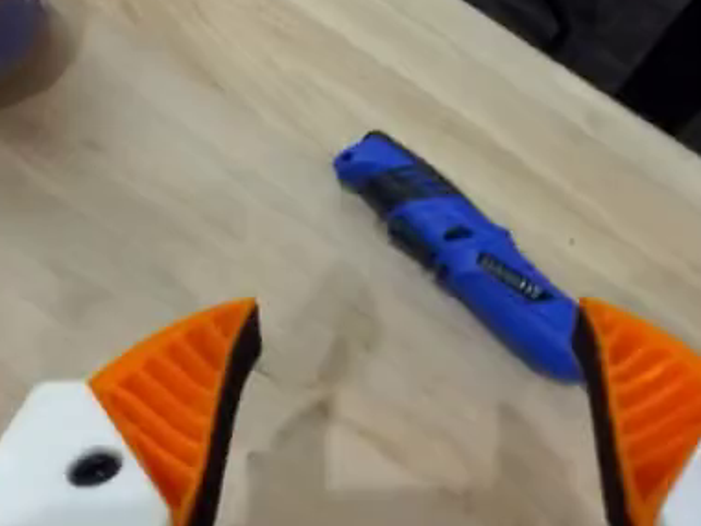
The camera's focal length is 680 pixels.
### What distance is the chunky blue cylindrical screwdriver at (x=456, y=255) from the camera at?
16.8 in

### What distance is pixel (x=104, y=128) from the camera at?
18.7 in

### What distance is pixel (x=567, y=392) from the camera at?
17.7 in

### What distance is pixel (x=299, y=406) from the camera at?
16.8 in

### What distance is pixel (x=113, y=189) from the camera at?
18.2 in

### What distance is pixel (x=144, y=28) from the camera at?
19.8 in

